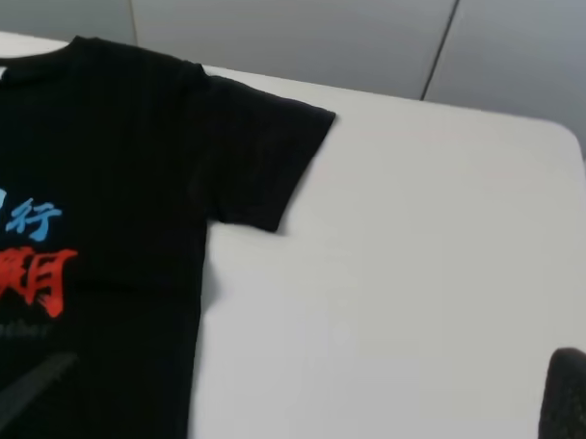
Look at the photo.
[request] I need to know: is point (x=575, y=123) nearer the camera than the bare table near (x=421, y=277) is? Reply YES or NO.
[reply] NO
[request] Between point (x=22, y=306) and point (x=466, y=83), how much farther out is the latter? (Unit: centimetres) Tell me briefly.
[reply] About 25.7 centimetres further away.
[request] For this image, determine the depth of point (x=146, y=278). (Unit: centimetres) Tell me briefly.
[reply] Roughly 49.1 centimetres from the viewpoint.
